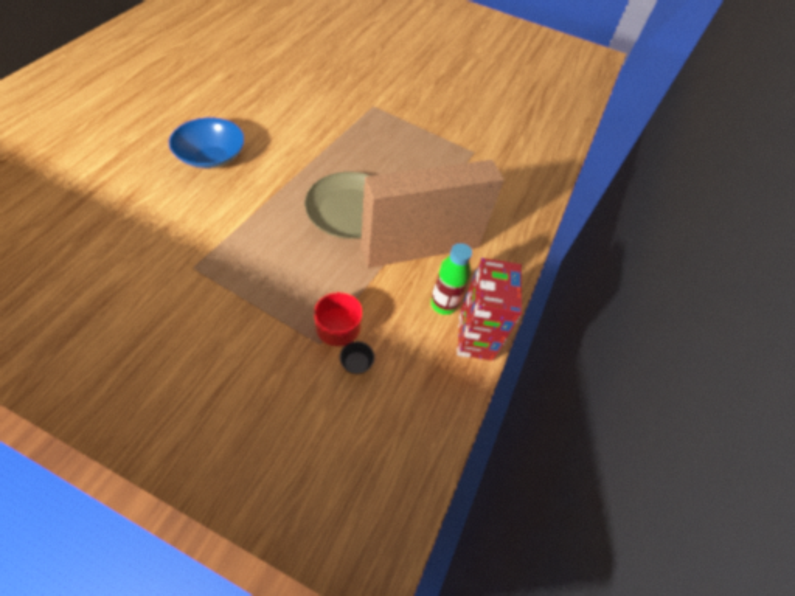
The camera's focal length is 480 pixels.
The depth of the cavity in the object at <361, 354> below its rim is 20 mm.
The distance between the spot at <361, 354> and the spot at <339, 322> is 66 mm.
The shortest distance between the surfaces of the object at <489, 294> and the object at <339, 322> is 155 mm.
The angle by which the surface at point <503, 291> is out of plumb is 90°.
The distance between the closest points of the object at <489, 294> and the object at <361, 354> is 131 mm.
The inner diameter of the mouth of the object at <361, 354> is 49 mm.
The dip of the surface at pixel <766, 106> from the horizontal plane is 90°.
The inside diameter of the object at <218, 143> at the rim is 130 mm.
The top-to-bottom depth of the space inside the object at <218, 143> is 40 mm.
